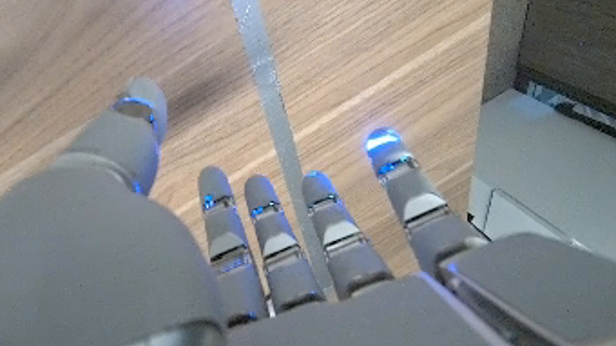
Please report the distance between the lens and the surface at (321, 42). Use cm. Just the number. 33.1
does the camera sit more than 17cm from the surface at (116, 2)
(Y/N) Y.
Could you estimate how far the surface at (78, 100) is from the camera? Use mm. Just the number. 243
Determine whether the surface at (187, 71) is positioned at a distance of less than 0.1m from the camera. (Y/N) N.
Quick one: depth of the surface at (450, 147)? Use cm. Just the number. 50.1
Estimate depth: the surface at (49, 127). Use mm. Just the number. 240
